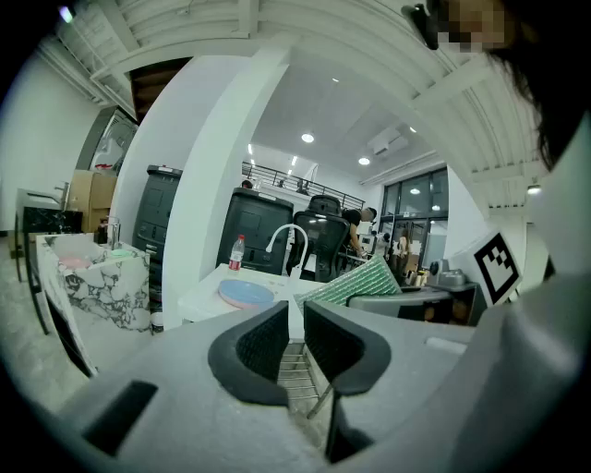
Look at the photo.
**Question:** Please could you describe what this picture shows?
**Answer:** A fisheye view from behind two dark gripper jaws shows a bright indoor room with a white counter holding a bottle, a blue plate and a curved tap, with black bins, a chair and a person further back.

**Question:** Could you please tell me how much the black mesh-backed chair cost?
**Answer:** I'm sorry, but the photo can't tell me the chair's price.

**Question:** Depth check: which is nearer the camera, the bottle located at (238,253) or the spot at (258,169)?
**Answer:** bottle located at (238,253)

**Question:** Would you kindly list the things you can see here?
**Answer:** Gripper jaws, bottle, blue plate, curved tap, sink, black storage bins, chair, green and white checked item, black-and-white marker, pillar, lights, person.

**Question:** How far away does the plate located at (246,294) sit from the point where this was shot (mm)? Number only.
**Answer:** 605

